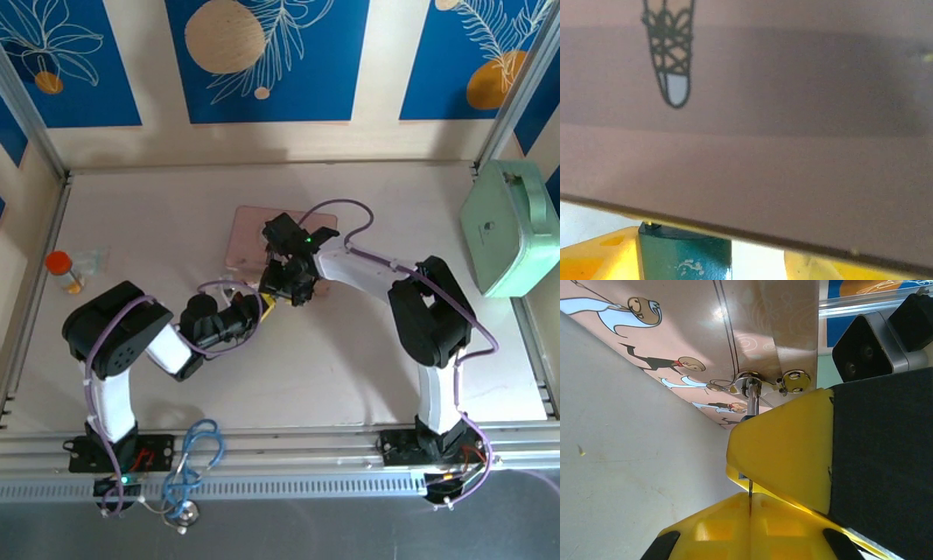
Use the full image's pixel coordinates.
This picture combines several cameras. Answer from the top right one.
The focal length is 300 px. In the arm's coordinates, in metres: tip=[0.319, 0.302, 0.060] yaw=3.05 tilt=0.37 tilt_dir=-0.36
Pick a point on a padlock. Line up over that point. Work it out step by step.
Padlock: at (684, 275)
Where the gripper would land: (717, 241)
Offset right in the picture ≈ -0.003 m
Offset up in the picture ≈ 0.001 m
Picture right, in the arm's axes = (cos(yaw), sin(yaw)) = (cos(3.05), sin(3.05)) = (-0.996, 0.091)
Picture up, in the arm's axes = (-sin(yaw), cos(yaw)) = (-0.091, -0.996)
Move = offset right × picture right + offset up × picture up = -0.003 × (-0.996, 0.091) + 0.001 × (-0.091, -0.996) = (0.003, -0.001) m
Goal = tip + move = (0.319, 0.302) + (0.003, -0.001) = (0.322, 0.301) m
Distance to move = √(0.003² + (-0.001)²) = 0.003 m
Lined up before the move (within 0.02 m)? 0.003 < 0.02, so yes
